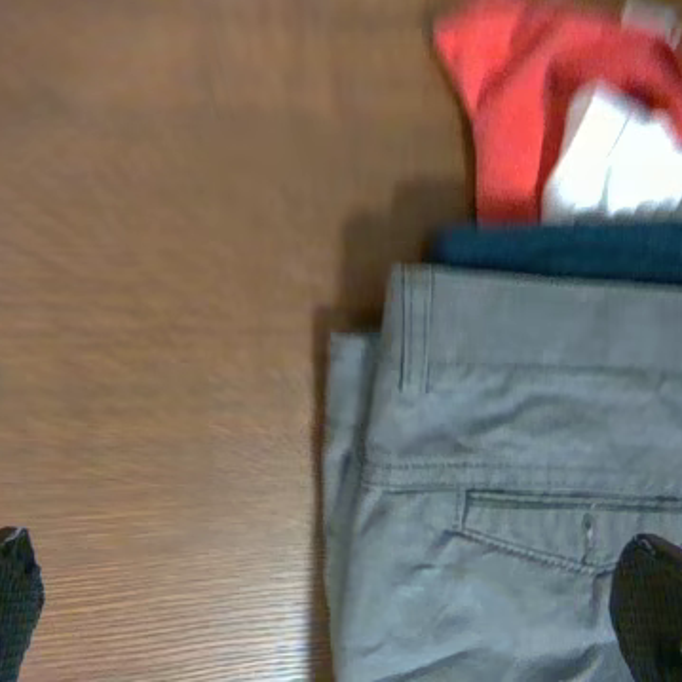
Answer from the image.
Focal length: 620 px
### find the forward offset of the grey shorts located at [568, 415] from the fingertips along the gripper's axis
0.156 m.

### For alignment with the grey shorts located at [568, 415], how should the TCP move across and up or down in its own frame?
0.104 m right, 0.069 m down.

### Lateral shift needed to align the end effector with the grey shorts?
0.104 m right.

